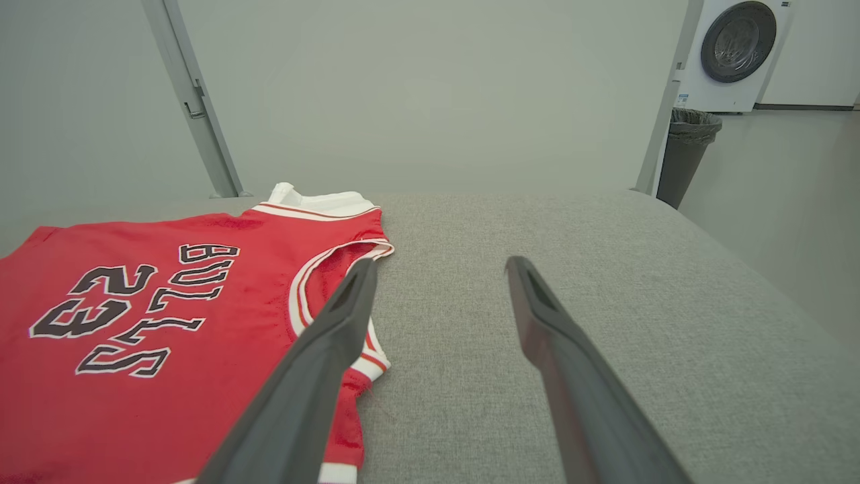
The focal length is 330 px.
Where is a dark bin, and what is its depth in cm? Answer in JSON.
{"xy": [694, 126], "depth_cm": 98.9}
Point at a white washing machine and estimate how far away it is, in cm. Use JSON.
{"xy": [742, 27], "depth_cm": 221.5}
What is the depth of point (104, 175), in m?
0.772
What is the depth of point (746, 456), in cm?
17.2
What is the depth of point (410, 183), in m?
0.752
